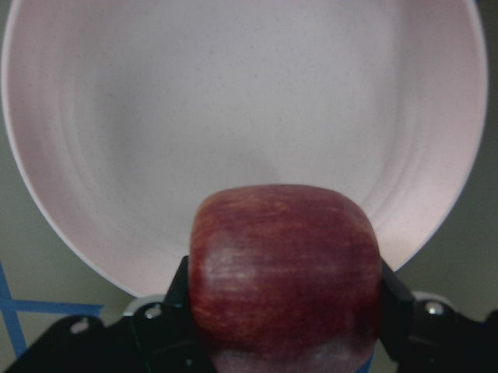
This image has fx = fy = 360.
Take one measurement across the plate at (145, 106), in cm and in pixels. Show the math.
True size ~ 19.6 cm
Edge pixels: (12, 148), (478, 148)
Size in the image = 478 - 12 = 466 px
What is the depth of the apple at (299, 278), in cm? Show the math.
True size ~ 6.5 cm
Edge pixels: (188, 278), (380, 278)
Size in the image = 380 - 188 = 192 px
Depth = focal length * true size / size in the image = 360 * 6.5 / 192 = 12.2 cm
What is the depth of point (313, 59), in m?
0.160
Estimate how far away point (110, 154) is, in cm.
17.9
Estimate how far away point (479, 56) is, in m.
0.135
